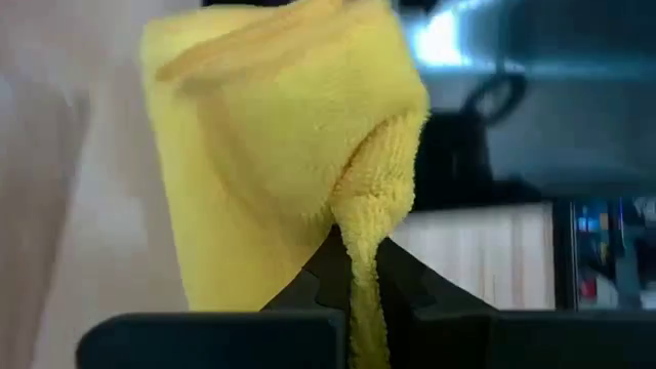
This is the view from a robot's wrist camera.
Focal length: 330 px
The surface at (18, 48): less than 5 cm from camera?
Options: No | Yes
No
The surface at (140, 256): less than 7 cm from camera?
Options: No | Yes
No
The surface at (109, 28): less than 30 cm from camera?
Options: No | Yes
Yes
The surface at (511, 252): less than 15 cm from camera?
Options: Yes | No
No
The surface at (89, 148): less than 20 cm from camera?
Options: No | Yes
Yes
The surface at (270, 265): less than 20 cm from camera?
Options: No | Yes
Yes
